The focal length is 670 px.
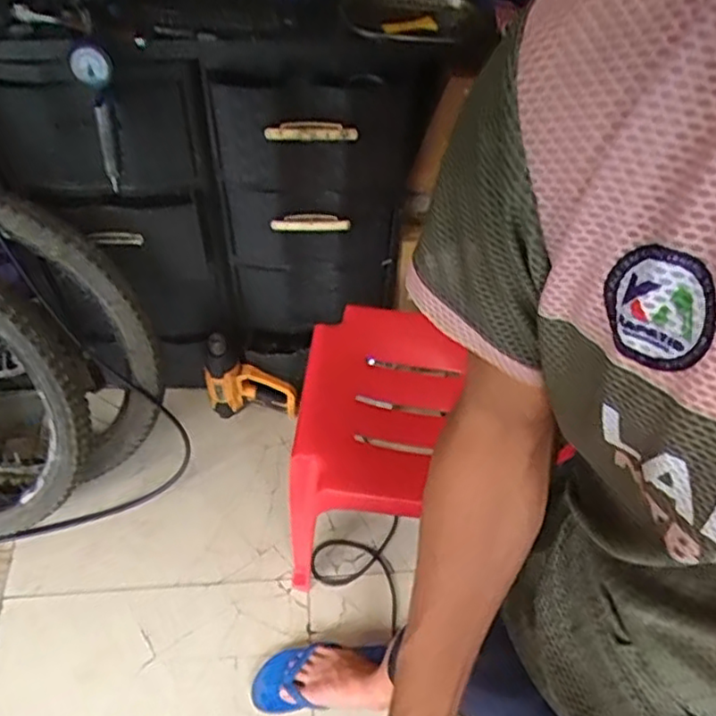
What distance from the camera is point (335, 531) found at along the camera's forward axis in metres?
1.397

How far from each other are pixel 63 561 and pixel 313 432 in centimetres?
65.1

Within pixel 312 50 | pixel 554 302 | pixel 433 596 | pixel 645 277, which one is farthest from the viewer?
pixel 312 50

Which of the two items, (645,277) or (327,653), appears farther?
(327,653)

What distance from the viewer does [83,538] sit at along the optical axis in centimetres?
136.3

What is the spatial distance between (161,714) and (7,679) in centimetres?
28.9

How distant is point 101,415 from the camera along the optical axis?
4.351 ft

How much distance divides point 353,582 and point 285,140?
2.751 ft

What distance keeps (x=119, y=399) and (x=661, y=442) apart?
118.6 centimetres

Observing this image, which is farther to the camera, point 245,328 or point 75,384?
point 245,328

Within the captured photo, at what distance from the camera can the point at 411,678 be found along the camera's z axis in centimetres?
45.2

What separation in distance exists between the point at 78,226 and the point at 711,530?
1.055 meters

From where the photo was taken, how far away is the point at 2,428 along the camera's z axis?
150.1 centimetres

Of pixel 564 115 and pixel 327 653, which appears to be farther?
pixel 327 653

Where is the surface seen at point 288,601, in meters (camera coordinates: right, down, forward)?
(-0.135, 0.475, 1.307)

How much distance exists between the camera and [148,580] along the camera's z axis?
52.10 inches

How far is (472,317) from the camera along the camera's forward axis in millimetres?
364

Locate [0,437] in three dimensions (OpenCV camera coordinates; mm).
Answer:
(-798, 178, 1495)

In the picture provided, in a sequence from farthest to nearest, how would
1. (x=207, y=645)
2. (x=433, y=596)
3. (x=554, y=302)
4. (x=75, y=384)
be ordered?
(x=207, y=645)
(x=75, y=384)
(x=433, y=596)
(x=554, y=302)

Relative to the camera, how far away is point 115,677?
48.14 inches

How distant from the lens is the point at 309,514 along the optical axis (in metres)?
1.043

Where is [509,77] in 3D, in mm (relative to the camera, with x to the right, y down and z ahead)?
(57, -106, 252)

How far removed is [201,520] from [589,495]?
109.9cm
